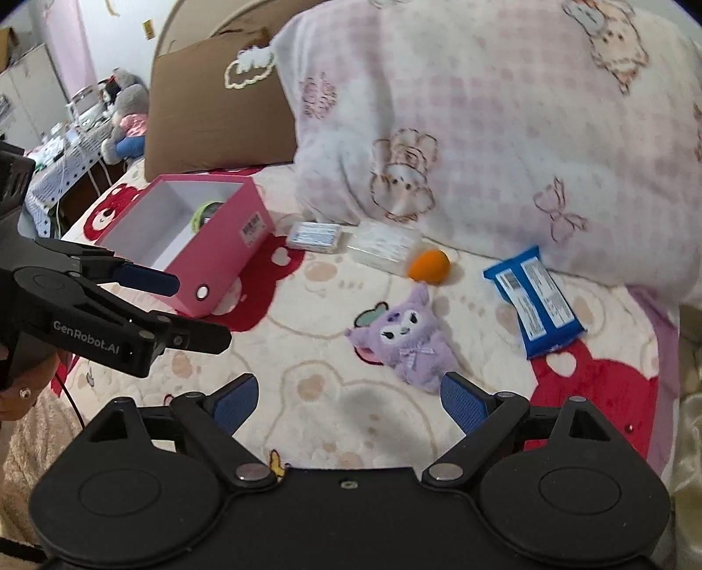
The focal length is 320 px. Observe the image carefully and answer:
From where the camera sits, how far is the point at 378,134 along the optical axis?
1.291 ft

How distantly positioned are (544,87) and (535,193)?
0.134m

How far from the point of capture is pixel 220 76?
0.527 m

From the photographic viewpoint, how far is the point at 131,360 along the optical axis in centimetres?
11.2

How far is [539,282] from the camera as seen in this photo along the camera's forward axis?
342 millimetres

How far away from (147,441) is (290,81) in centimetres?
55.9

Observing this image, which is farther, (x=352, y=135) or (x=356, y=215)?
(x=356, y=215)

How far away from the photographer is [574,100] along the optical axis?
0.249 m

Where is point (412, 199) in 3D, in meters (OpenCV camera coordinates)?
(0.082, -0.137, 0.408)

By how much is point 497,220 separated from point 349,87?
26.9cm

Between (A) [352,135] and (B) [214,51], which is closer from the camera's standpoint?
(A) [352,135]

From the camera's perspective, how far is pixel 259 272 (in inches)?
18.93

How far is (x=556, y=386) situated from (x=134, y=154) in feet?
4.979

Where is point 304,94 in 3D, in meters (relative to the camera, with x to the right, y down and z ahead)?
(-0.070, -0.324, 0.427)

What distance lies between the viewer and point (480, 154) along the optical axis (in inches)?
13.66

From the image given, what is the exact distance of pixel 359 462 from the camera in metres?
0.297

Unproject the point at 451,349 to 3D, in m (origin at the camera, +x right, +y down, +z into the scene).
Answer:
(0.114, 0.050, 0.350)

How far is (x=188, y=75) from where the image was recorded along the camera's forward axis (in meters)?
0.571

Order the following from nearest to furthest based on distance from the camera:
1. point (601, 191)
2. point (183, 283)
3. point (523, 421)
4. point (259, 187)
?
point (523, 421) → point (601, 191) → point (183, 283) → point (259, 187)

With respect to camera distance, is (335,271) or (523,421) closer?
(523,421)

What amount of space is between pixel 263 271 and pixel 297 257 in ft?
0.186

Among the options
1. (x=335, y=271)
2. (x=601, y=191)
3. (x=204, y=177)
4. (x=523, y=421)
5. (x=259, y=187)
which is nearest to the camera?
(x=523, y=421)

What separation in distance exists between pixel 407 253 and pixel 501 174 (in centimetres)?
15.7
